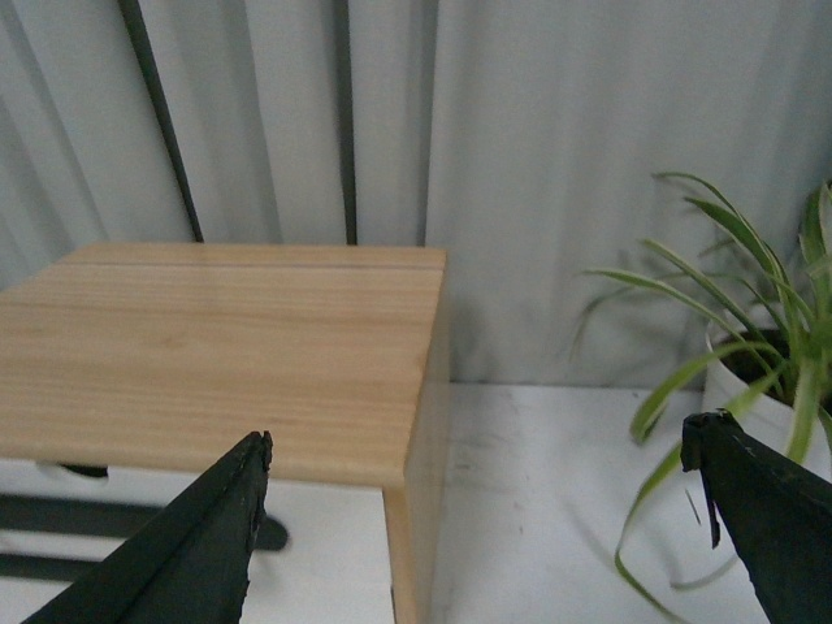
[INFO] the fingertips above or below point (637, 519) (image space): above
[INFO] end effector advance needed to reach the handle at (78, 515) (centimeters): 11
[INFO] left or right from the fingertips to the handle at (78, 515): left
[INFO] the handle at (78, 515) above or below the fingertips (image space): below
